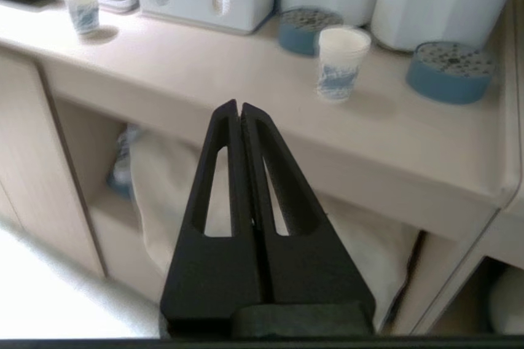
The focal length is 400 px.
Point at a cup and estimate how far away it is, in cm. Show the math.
Pixel: (344, 40)
Edges: (343, 101), (345, 26)
Apparent size = sqrt((345 - 343)**2 + (101 - 26)**2) = 75 px
Real size ~ 11.5 cm
Depth = focal length * real size / apparent size = 400 * 11.5 / 75 = 61.3 cm
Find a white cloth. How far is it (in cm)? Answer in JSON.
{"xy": [378, 239], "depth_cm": 79.1}
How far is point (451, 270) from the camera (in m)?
0.582
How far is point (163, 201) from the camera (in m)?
1.016
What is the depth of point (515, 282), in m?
0.754
